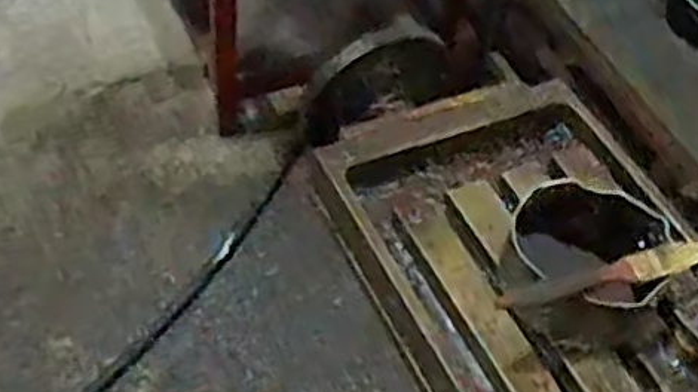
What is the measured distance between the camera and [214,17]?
1.881m

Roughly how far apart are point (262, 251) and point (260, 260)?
0.056 ft

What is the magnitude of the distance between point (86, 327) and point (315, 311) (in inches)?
16.83

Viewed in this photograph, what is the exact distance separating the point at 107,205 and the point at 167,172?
0.442 feet

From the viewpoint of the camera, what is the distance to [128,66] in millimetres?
1949

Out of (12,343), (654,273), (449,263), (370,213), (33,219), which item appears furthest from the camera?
(33,219)

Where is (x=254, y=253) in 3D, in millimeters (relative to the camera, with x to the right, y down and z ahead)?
(-178, 109, 1631)

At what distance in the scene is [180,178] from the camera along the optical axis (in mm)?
1805

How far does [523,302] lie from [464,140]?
0.209 m

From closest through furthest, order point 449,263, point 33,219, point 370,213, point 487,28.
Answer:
1. point 449,263
2. point 370,213
3. point 33,219
4. point 487,28

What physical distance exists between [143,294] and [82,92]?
1.628ft

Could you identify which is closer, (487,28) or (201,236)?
(201,236)

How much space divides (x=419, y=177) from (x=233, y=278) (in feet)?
3.164

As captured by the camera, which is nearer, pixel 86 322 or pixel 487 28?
pixel 86 322

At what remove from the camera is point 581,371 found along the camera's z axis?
555mm

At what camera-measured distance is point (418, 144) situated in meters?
0.670

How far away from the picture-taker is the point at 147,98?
1.927m

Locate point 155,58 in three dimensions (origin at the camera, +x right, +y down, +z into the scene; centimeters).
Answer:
(-43.8, -31.3, 195.7)

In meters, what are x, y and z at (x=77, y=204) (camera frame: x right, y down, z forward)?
(-0.540, 0.016, 1.741)

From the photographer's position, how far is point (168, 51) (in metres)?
1.976

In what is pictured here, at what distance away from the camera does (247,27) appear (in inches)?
92.88

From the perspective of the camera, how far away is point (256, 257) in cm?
162.8

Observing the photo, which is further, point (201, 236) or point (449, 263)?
point (201, 236)
